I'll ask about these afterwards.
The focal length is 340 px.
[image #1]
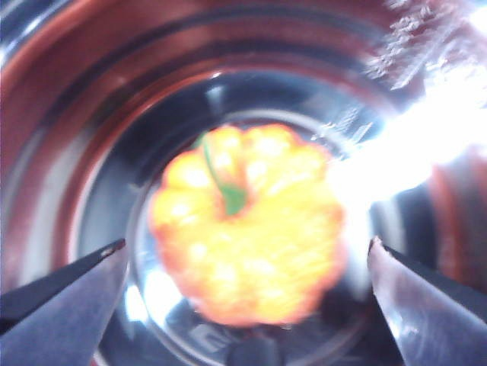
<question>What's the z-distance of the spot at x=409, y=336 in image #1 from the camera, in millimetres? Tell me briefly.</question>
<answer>Depth: 103 millimetres.</answer>
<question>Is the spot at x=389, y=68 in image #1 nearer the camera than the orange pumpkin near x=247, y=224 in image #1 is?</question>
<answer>no</answer>
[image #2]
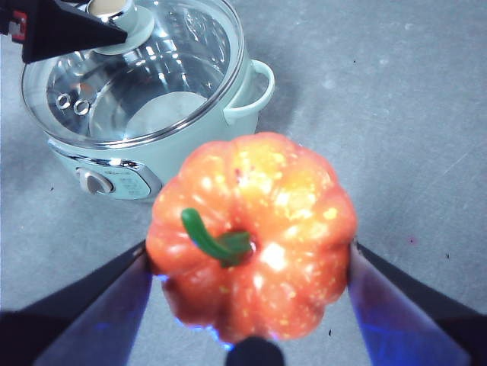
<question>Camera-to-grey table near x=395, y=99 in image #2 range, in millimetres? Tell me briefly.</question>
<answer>Somewhere near 472 millimetres.</answer>
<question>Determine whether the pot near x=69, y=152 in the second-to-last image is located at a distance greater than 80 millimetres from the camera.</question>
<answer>yes</answer>
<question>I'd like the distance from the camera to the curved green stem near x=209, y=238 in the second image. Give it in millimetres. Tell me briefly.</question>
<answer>I'd estimate 99 millimetres.</answer>
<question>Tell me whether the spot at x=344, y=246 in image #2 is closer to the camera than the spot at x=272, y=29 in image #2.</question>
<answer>yes</answer>
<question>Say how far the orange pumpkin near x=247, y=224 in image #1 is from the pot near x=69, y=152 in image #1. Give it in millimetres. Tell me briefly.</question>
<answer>Just about 101 millimetres.</answer>
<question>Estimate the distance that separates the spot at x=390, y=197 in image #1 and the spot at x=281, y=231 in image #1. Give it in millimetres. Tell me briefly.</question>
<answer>My estimate is 92 millimetres.</answer>
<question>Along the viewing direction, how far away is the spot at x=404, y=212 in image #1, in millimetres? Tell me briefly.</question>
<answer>It's 181 millimetres away.</answer>
